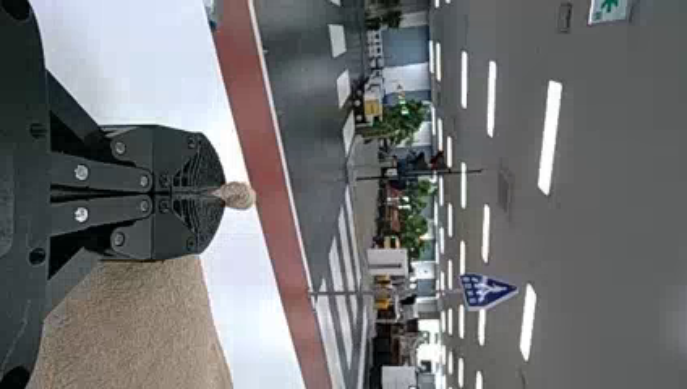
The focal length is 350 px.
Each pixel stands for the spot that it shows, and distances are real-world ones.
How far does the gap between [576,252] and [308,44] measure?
385.0 cm

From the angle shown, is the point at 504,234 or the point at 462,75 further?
the point at 462,75

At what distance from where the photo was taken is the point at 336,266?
5128 millimetres

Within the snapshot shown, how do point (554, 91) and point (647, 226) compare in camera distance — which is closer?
point (647, 226)

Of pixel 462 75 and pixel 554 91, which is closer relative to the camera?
pixel 554 91

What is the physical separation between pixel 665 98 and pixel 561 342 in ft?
9.546

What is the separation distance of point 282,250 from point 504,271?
4.626 meters

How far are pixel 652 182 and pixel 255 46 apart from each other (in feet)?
9.850

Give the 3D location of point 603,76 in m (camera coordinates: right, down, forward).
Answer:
(2.104, -0.940, 2.813)

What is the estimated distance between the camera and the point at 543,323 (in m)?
4.423

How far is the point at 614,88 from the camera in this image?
2684mm

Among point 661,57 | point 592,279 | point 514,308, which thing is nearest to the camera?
point 661,57

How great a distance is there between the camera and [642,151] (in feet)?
7.963

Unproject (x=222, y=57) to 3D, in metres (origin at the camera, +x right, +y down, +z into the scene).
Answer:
(-0.752, -0.843, 2.173)

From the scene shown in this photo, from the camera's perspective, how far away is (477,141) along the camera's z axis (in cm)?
744.2

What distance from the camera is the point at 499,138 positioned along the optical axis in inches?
229.73

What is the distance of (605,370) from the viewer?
3.104m

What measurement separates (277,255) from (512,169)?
397.9 cm

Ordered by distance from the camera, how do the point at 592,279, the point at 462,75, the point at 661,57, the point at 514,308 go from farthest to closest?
the point at 462,75 > the point at 514,308 > the point at 592,279 > the point at 661,57

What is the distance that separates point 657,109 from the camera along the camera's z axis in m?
2.262

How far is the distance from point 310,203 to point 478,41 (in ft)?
16.387

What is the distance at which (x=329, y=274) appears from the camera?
4684mm

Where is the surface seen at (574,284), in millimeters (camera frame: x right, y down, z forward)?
(2357, 935, 3554)
